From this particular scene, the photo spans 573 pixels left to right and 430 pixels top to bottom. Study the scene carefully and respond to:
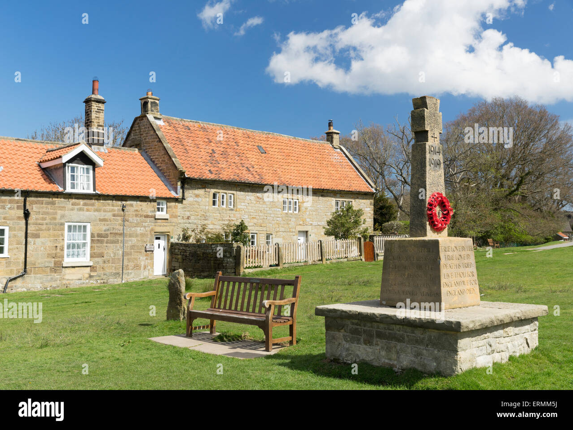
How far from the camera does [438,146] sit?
7.56m

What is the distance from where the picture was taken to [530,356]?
270 inches

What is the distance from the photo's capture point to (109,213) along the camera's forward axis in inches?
883

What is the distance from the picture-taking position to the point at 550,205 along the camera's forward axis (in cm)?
4313

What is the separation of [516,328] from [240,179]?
21805 mm

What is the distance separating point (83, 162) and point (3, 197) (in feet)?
11.5

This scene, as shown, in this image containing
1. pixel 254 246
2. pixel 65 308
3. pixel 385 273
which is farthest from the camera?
pixel 254 246

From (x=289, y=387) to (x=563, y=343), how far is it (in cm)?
453

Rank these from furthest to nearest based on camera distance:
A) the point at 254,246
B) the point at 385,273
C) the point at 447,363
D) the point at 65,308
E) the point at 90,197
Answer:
the point at 254,246, the point at 90,197, the point at 65,308, the point at 385,273, the point at 447,363

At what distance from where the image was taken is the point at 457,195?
34374 millimetres

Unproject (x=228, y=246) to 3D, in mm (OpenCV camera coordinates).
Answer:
(-2565, 1417, 22101)

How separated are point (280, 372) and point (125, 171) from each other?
20.0m

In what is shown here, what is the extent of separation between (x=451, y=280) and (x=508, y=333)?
0.99m

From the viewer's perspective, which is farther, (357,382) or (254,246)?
(254,246)

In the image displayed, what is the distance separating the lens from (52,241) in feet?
68.2

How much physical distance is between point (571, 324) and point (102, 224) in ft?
61.9

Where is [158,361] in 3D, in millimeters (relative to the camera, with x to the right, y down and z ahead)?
(-1903, 2188, 7411)

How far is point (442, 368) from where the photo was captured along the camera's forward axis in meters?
5.99

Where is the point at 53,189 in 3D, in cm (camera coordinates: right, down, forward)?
(-974, -107, 2082)

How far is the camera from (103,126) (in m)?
25.3

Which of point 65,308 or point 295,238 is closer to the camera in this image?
point 65,308

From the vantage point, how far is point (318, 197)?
31.1 metres
